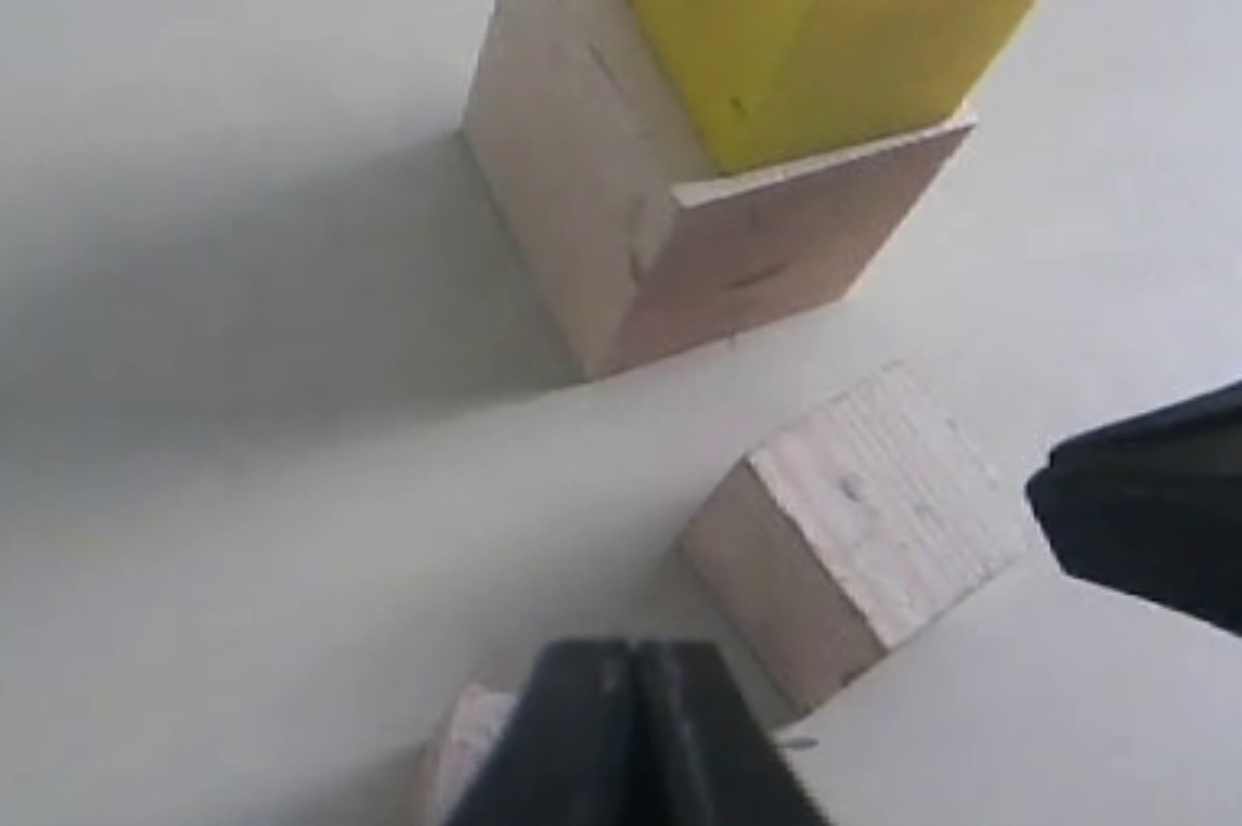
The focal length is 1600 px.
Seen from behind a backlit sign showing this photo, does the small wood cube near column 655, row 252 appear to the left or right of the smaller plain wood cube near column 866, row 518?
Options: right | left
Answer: right
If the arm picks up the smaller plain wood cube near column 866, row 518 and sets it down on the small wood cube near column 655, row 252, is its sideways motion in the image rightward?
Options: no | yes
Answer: no
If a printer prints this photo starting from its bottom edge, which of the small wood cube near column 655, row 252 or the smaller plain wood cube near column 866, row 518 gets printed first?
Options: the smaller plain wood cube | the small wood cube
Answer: the smaller plain wood cube
